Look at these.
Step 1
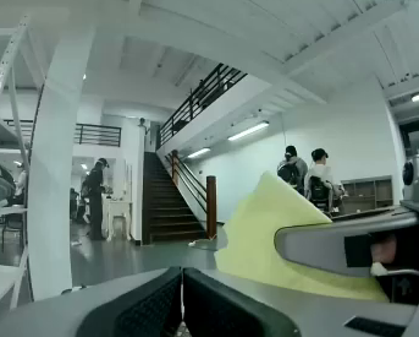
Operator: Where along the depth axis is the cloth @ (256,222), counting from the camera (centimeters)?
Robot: 16 cm
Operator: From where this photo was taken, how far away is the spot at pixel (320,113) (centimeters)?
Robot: 323 cm
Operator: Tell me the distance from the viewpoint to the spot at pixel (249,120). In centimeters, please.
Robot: 425 cm
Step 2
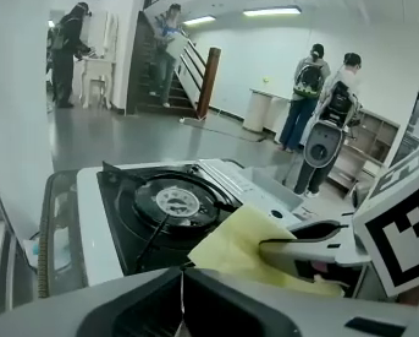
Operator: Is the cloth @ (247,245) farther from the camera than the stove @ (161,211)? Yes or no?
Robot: no
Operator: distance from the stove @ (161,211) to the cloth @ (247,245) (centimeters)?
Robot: 12 cm
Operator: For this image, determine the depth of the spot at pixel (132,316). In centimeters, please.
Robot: 6 cm
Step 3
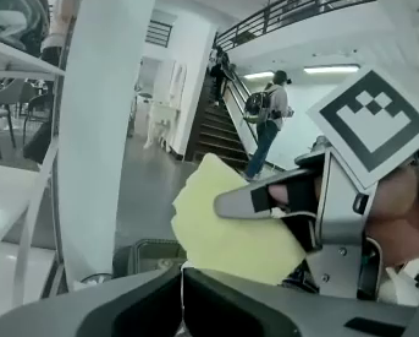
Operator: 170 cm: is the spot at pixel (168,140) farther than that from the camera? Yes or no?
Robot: yes
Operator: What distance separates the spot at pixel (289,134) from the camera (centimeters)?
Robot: 393 cm
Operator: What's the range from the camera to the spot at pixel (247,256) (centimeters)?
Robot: 16 cm
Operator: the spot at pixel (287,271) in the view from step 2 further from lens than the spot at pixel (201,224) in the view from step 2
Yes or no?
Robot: no
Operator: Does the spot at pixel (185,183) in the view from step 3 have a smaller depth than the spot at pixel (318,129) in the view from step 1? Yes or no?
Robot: yes
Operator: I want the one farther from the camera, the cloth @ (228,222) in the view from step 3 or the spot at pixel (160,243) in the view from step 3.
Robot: the spot at pixel (160,243) in the view from step 3
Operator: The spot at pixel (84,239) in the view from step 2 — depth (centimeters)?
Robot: 17 cm
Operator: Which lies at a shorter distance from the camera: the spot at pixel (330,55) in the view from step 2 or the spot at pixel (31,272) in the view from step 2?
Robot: the spot at pixel (31,272) in the view from step 2
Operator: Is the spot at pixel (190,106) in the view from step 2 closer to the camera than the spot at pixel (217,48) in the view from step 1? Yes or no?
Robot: no
